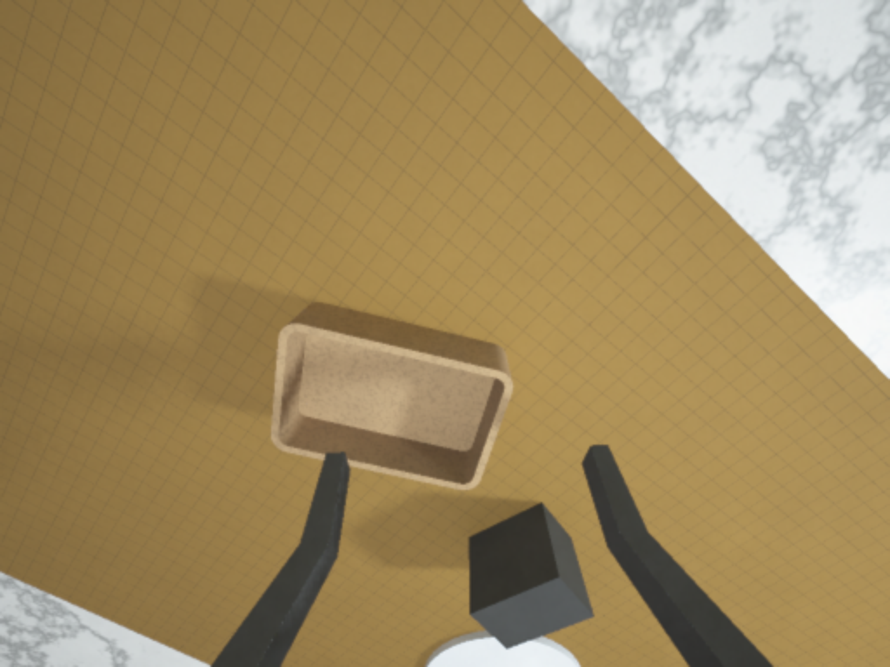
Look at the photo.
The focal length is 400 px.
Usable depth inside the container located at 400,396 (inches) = 0.8
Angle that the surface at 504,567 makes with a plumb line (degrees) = 0
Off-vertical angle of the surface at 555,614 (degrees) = 90
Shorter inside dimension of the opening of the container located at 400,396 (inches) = 1.9
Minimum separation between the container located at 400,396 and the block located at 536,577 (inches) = 1.7
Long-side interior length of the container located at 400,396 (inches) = 3.0
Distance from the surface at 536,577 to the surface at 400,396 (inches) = 3.5
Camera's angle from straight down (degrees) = 23
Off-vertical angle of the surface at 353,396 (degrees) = 90
